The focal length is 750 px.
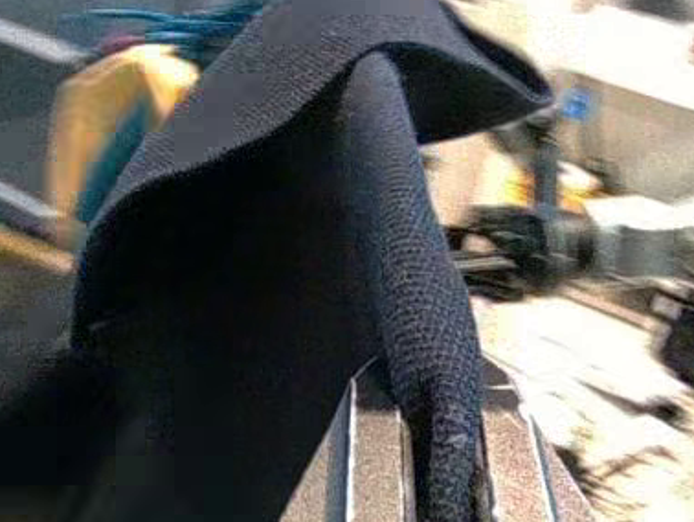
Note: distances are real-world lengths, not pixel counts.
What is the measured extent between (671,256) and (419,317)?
0.425 metres

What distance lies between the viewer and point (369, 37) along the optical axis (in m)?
0.137

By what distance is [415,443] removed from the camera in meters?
0.081

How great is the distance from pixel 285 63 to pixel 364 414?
8.0 centimetres

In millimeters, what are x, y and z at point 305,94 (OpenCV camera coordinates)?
(-7, -29, 132)

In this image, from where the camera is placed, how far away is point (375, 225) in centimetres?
10.4

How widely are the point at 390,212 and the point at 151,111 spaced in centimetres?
63.9

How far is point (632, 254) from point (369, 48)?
379mm

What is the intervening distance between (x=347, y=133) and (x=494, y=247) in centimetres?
35.9

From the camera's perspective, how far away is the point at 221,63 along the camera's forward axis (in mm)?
152

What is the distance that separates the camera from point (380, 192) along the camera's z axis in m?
0.107

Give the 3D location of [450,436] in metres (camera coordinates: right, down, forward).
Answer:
(0.011, 0.018, 0.078)

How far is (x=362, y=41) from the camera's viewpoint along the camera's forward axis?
0.445 ft

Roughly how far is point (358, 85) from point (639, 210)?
1.290ft

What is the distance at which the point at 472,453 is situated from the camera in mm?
77

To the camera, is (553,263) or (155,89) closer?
(553,263)

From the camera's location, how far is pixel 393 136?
0.117 meters

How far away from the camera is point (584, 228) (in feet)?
1.542

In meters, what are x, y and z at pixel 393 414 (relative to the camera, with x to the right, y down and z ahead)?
(0.005, 0.017, 0.082)

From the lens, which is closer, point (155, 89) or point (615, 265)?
point (615, 265)
